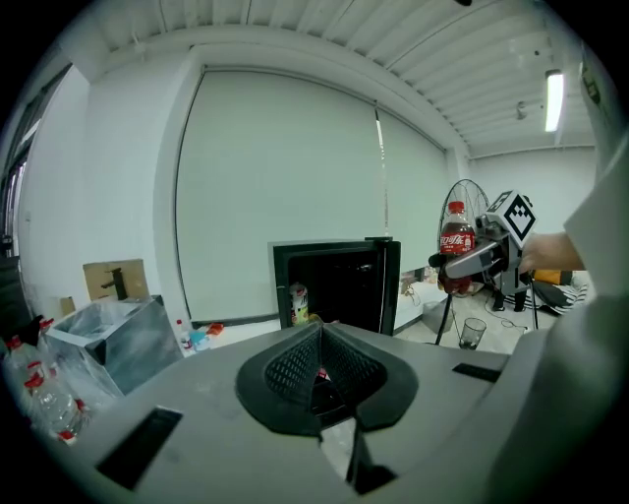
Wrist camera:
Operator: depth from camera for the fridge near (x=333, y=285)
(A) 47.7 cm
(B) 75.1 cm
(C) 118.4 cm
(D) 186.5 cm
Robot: (B) 75.1 cm
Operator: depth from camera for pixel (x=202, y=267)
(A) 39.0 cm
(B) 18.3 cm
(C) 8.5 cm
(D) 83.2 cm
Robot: (D) 83.2 cm
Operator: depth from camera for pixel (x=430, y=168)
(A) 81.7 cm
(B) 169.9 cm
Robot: (B) 169.9 cm
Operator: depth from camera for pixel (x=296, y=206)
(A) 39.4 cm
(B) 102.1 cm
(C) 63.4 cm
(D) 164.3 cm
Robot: (B) 102.1 cm
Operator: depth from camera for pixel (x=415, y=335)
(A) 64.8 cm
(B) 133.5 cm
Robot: (B) 133.5 cm
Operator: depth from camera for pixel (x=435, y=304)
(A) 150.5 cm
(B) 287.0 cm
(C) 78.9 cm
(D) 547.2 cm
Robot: (A) 150.5 cm
